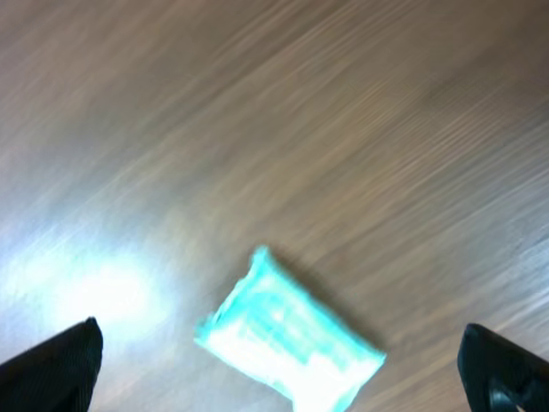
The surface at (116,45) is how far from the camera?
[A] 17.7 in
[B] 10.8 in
[B] 10.8 in

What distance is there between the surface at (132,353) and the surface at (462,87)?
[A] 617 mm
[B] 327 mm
[B] 327 mm

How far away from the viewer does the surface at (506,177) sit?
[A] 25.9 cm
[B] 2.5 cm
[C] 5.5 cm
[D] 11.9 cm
[A] 25.9 cm

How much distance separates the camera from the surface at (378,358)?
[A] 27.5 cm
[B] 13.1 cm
[A] 27.5 cm

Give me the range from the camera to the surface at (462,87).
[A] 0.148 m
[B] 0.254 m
[B] 0.254 m

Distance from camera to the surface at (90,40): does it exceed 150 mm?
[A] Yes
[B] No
[A] Yes

